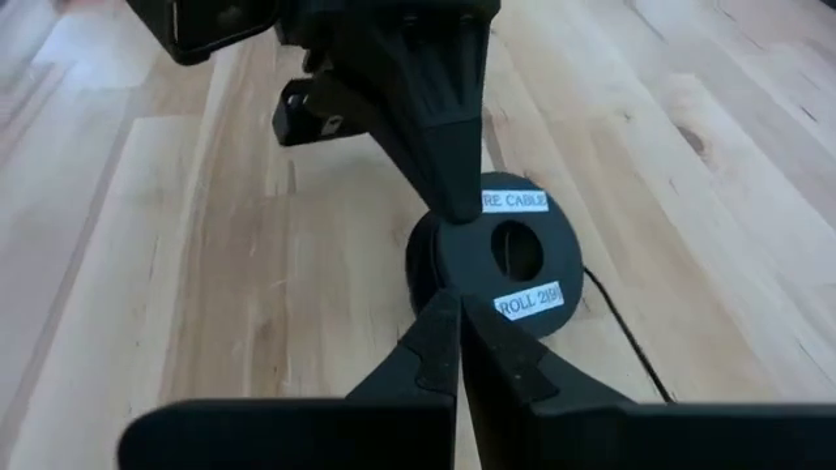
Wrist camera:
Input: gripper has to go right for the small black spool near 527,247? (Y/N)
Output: Y.
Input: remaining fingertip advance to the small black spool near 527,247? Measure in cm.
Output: 7cm along the approach axis.
